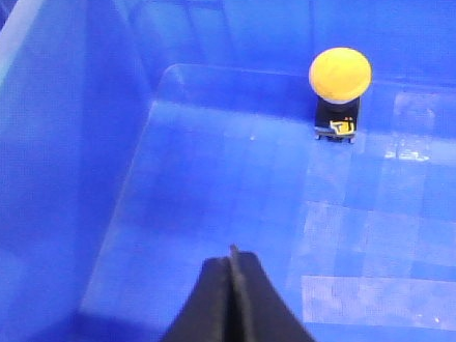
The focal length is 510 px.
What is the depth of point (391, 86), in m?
0.396
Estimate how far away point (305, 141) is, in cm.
39.2
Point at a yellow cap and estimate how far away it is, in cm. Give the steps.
Pixel: (341, 73)
Edge pixels: (309, 75), (371, 75)
Apparent size = 371 - 309 = 62 px
Real size: about 3.8 cm
Depth = focal length * real size / apparent size = 510 * 3.8 / 62 = 31.3 cm
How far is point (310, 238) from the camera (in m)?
0.363
